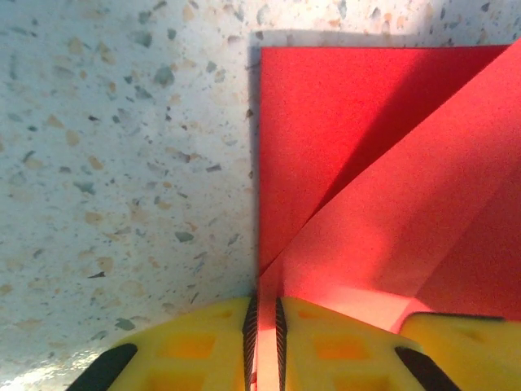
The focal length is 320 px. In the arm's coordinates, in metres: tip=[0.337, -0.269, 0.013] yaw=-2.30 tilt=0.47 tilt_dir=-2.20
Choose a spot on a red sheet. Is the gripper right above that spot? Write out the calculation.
Red sheet: pixel (409, 234)
Spot straight below the gripper: (264, 311)
Offset right in the image ~ 0.042 m
Offset up in the image ~ 0.021 m
Image right, in the arm's axes = (cos(yaw), sin(yaw)) = (cos(-2.30), sin(-2.30)) = (-0.666, -0.746)
Image up, in the arm's axes = (-sin(yaw), cos(yaw)) = (0.746, -0.666)
Move = offset right * image right + offset up * image up = 0.042 * (-0.666, -0.746) + 0.021 * (0.746, -0.666) = (-0.012, -0.045) m
Goal = tip + move = (0.337, -0.269) + (-0.012, -0.045) = (0.325, -0.314) m
Distance to move = sqrt((-0.012)**2 + (-0.045)**2) = 0.047 m
Lined up (within 0.02 m)? 0.047 >= 0.02, so no
